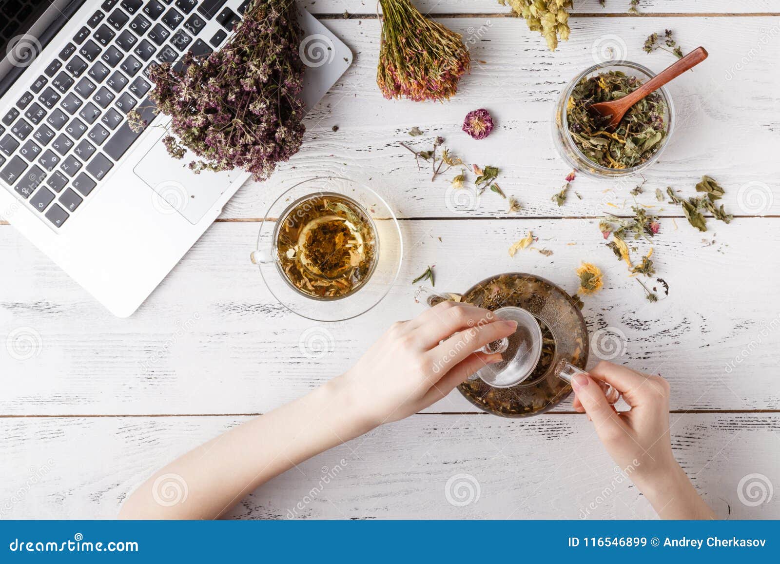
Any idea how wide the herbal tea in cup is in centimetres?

9.9

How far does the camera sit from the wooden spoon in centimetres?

59.2

